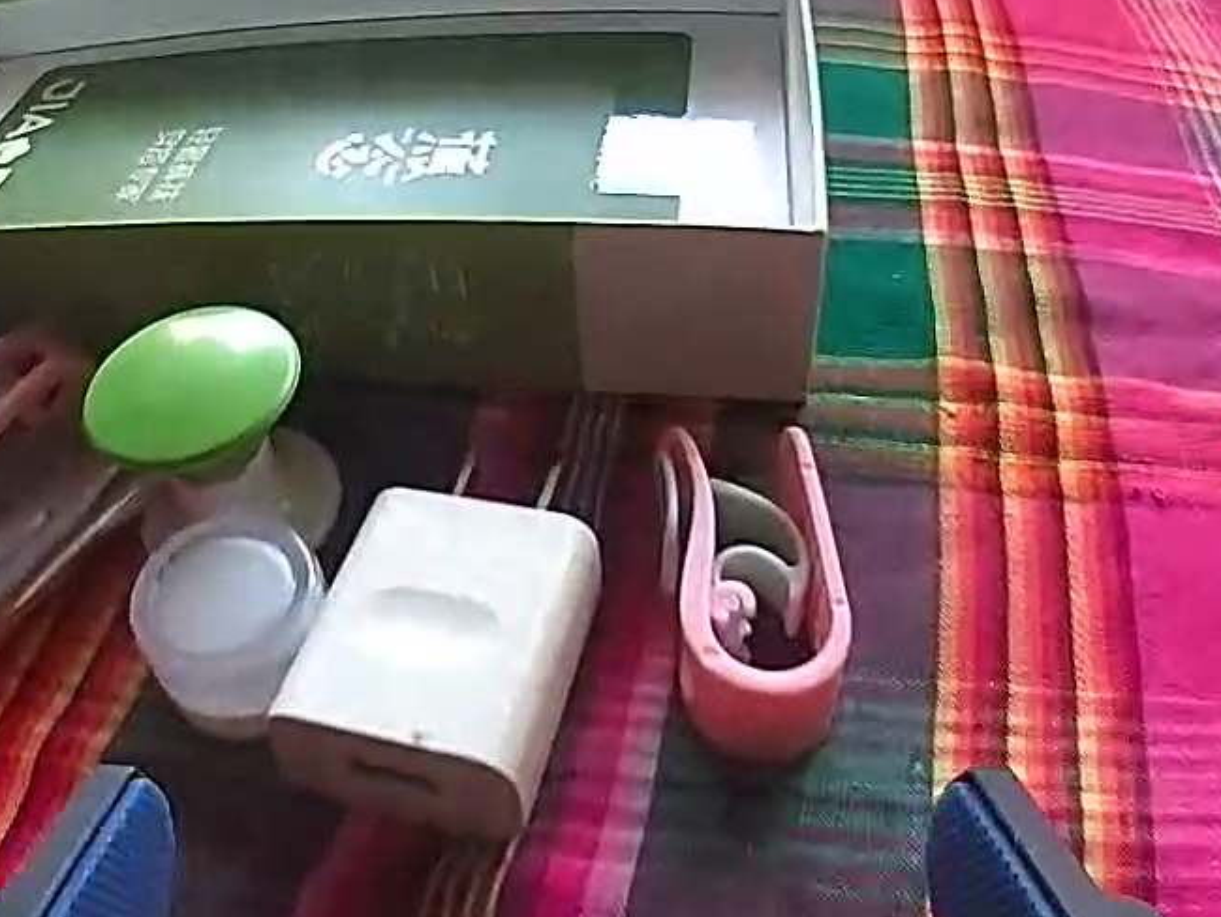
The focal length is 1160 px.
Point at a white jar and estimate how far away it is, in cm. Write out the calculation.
Position in the image: (230, 621)
Opposite edges: (175, 708), (271, 498)
Span in the image = √((271 − 175)² + (708 − 498)²) = 231 px
True span ≈ 3.3 cm
Depth = focal length × true span / span in the image = 1160 × 3.3 / 231 = 16.6 cm
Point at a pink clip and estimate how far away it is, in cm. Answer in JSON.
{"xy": [756, 602], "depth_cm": 15.1}
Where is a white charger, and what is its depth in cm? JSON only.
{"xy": [446, 658], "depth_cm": 14.0}
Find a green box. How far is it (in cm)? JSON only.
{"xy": [342, 141], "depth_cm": 25.8}
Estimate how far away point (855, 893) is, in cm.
13.4
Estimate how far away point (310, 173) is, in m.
0.250
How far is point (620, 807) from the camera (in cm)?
14.6
